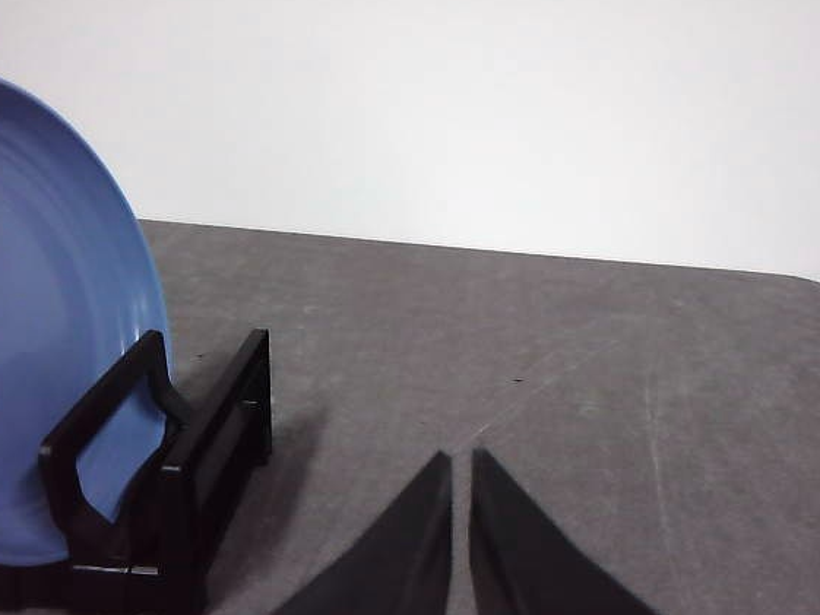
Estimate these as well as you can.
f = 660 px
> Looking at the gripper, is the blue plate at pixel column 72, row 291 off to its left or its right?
Left.
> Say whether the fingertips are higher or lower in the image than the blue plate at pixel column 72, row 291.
Lower.
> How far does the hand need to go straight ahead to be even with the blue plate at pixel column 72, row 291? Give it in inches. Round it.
8 inches.
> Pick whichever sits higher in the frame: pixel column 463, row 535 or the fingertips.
The fingertips.
